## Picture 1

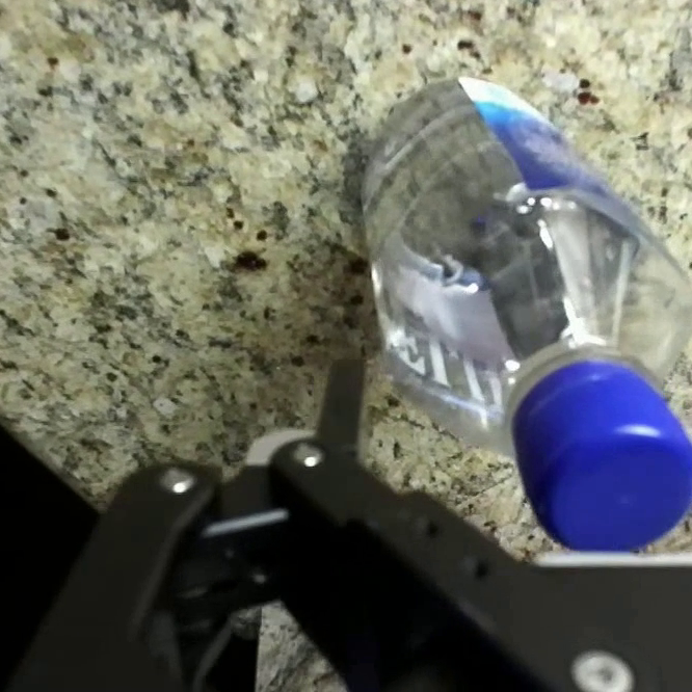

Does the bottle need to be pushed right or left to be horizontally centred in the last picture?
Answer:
left
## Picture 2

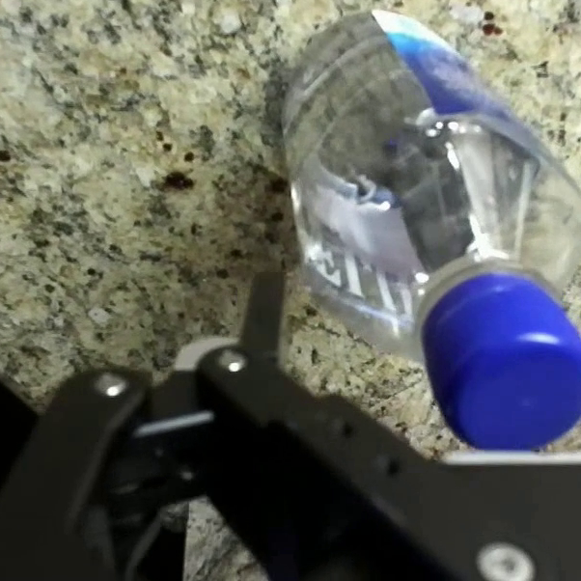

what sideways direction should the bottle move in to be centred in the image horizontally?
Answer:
left
